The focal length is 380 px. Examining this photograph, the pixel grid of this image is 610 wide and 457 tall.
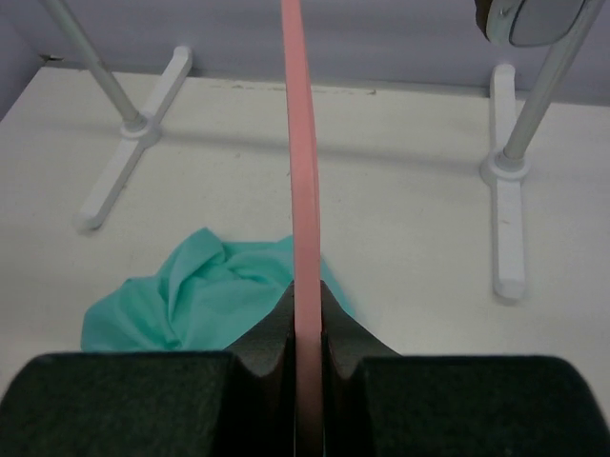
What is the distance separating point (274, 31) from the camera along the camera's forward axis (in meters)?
0.607

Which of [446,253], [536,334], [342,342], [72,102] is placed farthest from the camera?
[72,102]

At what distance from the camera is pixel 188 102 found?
2.111 ft

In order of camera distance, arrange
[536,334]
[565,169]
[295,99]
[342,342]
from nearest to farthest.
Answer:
[342,342] → [295,99] → [536,334] → [565,169]

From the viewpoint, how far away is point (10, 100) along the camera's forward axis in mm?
722

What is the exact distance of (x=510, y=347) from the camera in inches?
16.33

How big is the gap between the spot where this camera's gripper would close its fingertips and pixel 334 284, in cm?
32.0

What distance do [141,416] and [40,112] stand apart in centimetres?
83.6

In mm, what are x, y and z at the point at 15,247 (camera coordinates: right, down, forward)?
(-437, 19, 545)

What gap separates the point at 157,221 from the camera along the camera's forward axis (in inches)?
21.22

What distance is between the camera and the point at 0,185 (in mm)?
603

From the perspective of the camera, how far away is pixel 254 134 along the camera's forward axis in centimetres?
59.4

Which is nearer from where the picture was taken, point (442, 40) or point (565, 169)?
point (565, 169)

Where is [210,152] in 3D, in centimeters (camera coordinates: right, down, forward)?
(-16.1, -12.8, 58.7)

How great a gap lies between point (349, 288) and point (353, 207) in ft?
0.387

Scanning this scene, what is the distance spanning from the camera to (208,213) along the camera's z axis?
1.759 ft

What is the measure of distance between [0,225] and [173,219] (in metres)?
0.280

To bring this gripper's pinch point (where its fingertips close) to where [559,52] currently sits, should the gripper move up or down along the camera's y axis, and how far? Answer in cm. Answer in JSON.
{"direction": "up", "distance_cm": 18.2}

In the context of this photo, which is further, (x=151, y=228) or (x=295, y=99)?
(x=151, y=228)

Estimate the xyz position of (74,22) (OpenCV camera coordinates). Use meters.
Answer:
(-0.282, -0.252, 0.439)

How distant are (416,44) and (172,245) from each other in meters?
0.473

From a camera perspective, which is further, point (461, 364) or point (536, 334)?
point (536, 334)

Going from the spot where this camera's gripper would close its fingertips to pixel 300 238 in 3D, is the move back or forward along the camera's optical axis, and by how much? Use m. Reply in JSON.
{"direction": "back", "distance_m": 0.049}

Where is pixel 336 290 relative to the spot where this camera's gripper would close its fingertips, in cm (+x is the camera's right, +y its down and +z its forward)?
(3.1, 5.1, 31.1)

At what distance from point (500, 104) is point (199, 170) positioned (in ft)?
1.510

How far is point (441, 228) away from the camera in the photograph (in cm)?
48.7

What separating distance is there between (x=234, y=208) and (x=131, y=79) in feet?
1.217
